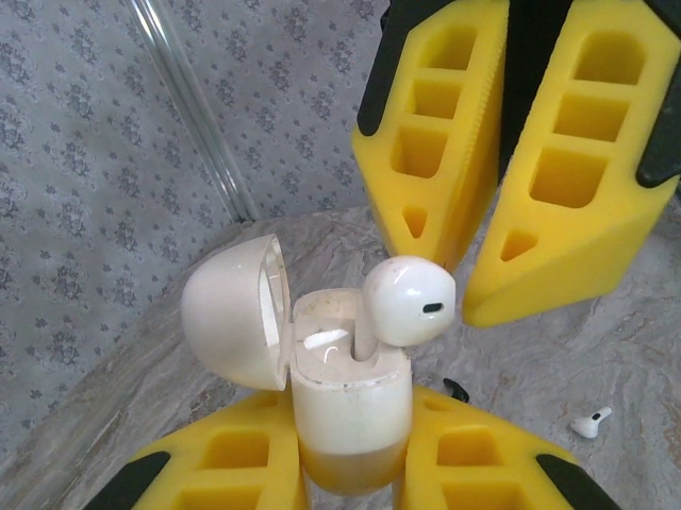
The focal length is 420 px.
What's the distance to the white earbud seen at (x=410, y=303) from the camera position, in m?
~0.064 m
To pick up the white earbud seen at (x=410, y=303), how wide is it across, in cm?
~1.5 cm
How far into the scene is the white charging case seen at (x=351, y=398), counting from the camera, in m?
~0.061 m
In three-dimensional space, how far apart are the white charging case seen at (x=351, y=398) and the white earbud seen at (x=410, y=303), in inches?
~0.7 in
